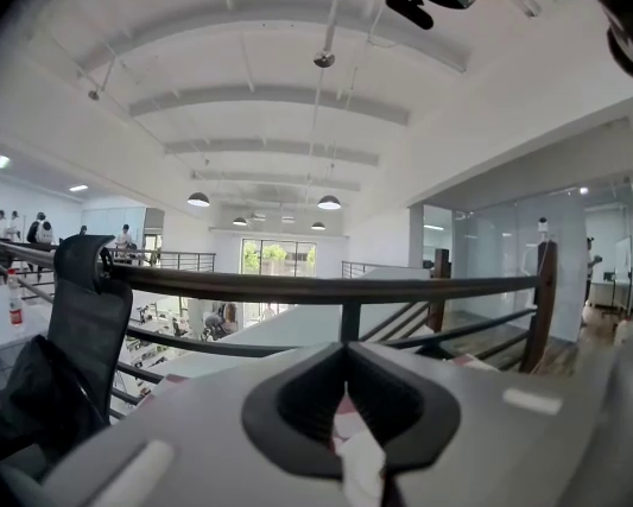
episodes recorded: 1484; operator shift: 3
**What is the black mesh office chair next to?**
The black mesh chair is next to the dark railing.

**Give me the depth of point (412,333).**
2.06 m

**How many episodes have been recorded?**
1484 episodes

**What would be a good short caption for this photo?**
Gripper view from an office mezzanine

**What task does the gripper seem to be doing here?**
No clear task is under way, as the gripper is just held open over a pale surface.

